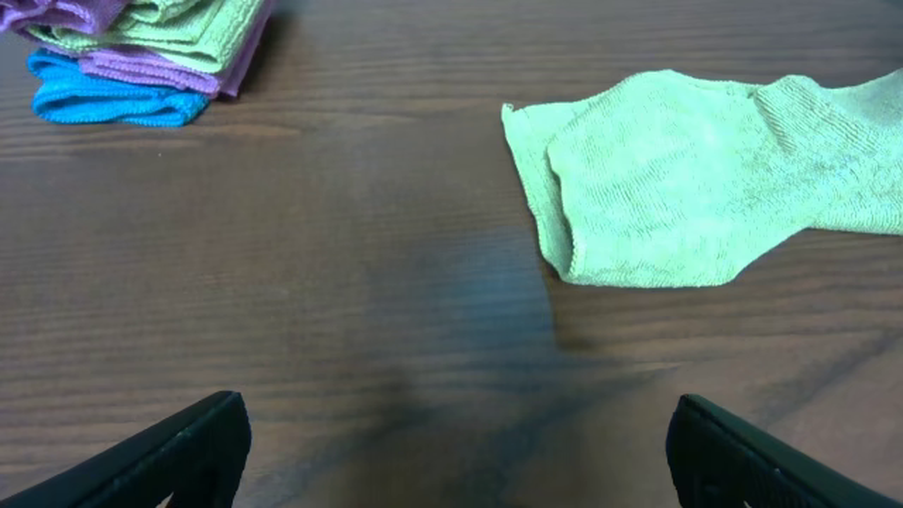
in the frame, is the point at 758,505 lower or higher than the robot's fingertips lower
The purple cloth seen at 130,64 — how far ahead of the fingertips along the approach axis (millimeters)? 207
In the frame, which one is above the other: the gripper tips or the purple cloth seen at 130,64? the purple cloth seen at 130,64
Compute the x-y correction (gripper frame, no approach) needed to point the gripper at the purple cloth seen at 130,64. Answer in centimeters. left: 18.4, up: 5.7
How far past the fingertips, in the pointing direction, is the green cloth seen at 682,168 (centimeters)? 17.5
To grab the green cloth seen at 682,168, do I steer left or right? right
